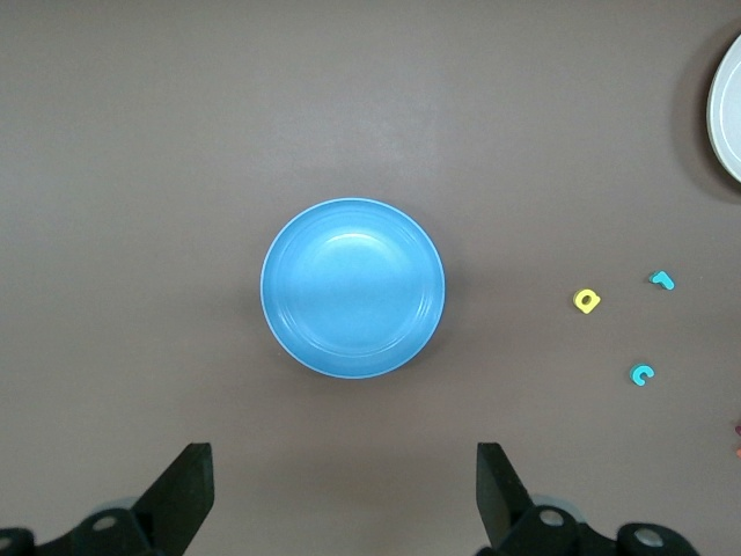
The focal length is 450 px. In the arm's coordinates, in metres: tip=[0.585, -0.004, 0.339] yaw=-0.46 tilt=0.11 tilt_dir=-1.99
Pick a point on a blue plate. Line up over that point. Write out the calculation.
Blue plate: pixel (353, 280)
Where the gripper would land: (363, 278)
Offset right in the picture ≈ -0.010 m
Offset up in the picture ≈ -0.003 m
Picture right, in the arm's axes = (cos(yaw), sin(yaw)) = (cos(-0.46), sin(-0.46)) = (0.896, -0.444)
Picture up, in the arm's axes = (-sin(yaw), cos(yaw)) = (0.444, 0.896)
Move = offset right * picture right + offset up * picture up = -0.010 * (0.896, -0.444) + (-0.003) * (0.444, 0.896) = (-0.010, 0.002) m
Target = tip + move = (0.585, -0.004) + (-0.010, 0.002) = (0.575, -0.002) m
Distance to move = sqrt((-0.010)^2 + 0.002^2) = 0.010 m
Lined up before moving (within 0.02 m)? 0.010 < 0.02, so yes
